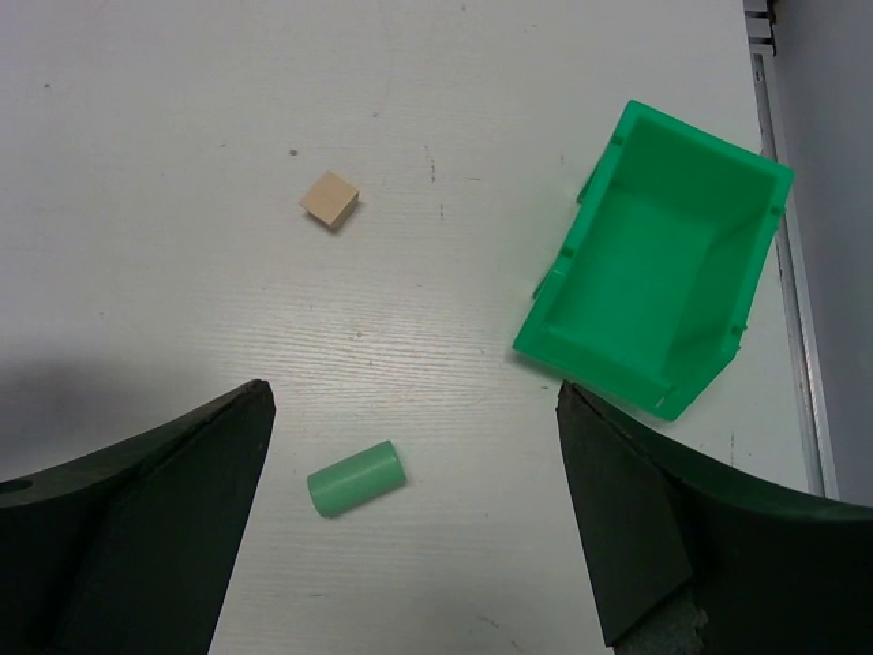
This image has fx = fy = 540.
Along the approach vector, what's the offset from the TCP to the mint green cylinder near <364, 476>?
6.5 centimetres
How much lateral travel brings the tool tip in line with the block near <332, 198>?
left 7.3 centimetres
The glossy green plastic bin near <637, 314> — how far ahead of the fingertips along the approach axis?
18.7 centimetres
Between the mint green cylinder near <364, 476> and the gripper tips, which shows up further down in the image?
the mint green cylinder near <364, 476>
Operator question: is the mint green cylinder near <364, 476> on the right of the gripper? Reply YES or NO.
NO
